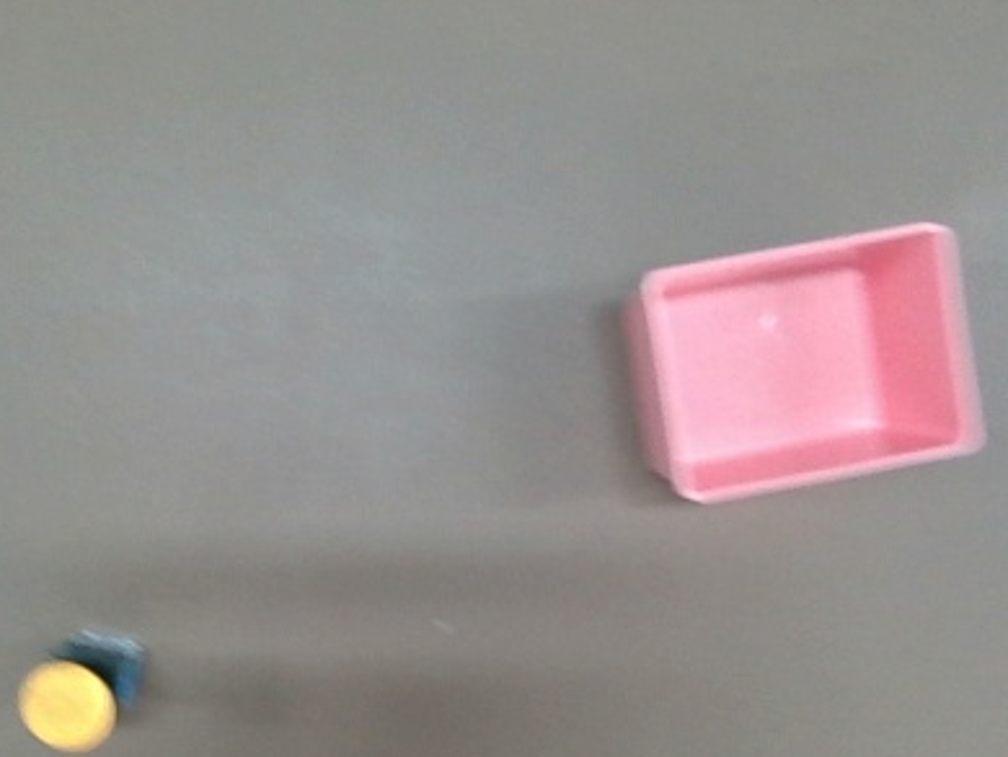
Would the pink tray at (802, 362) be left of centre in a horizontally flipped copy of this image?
yes

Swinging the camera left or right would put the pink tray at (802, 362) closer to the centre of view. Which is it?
right

